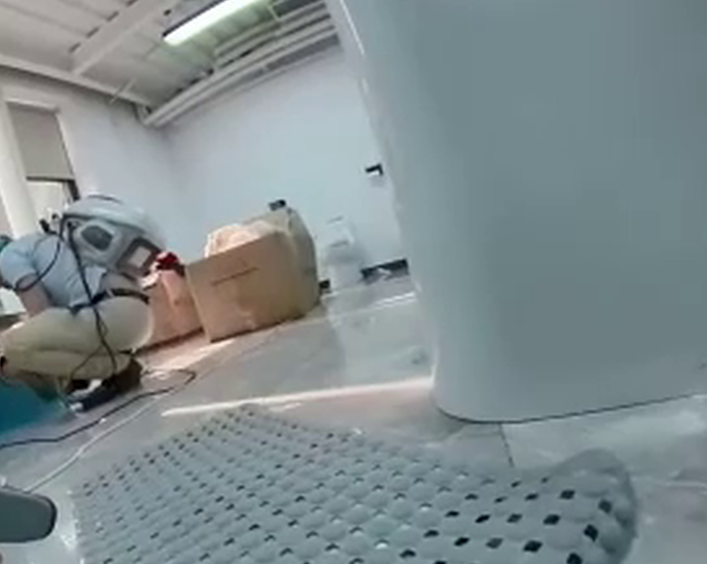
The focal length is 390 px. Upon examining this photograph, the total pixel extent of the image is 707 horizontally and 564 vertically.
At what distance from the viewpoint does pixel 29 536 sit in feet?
0.387

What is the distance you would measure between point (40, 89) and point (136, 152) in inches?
48.71

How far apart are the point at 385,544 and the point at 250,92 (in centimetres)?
499.1

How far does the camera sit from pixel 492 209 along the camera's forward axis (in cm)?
39.3

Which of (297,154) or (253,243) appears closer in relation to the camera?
(253,243)

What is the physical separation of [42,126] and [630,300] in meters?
4.357

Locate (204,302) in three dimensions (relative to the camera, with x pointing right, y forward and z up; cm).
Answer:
(-81.6, 207.5, -8.9)

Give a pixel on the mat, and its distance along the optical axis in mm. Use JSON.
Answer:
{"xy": [339, 497], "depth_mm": 326}

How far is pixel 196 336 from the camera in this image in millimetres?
2731

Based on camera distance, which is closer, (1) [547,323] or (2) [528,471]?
(2) [528,471]

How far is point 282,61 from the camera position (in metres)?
4.283

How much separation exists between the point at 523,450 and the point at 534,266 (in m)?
0.178

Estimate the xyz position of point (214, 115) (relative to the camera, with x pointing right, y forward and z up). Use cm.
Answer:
(-155.9, 457.0, 205.0)

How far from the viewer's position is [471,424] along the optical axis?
425mm

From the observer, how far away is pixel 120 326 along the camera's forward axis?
1.213 m

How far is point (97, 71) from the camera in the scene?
3.494 metres

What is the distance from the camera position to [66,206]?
1.247 metres

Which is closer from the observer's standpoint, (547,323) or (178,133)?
(547,323)
